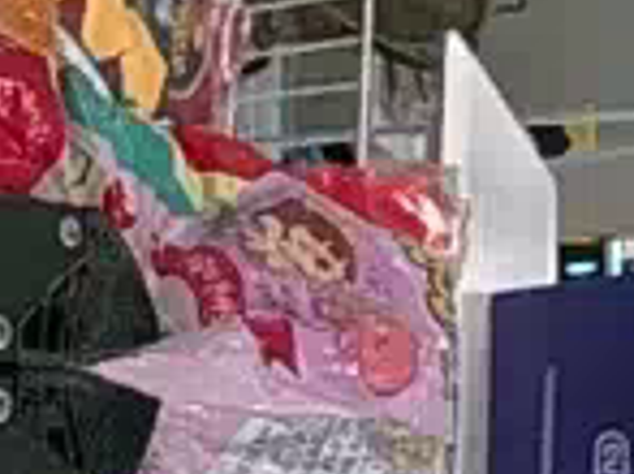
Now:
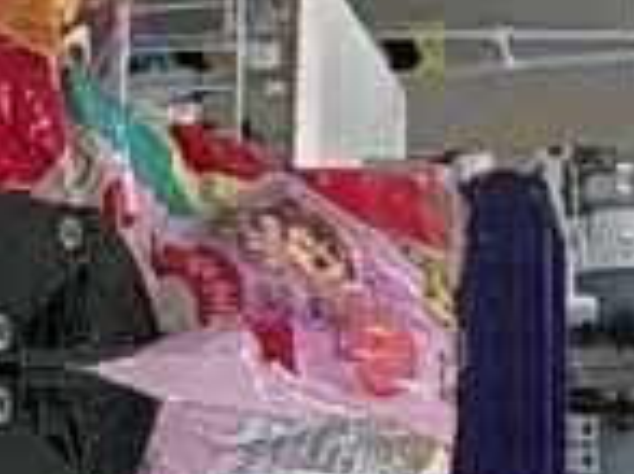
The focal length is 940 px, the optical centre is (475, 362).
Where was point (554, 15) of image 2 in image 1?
out of view
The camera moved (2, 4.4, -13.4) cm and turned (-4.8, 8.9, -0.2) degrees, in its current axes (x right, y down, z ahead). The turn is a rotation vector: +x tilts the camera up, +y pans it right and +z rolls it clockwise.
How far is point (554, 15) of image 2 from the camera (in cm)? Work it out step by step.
Same point in image 1: out of view, so can't triangulate
Estimated depth ≈ 229.9 cm
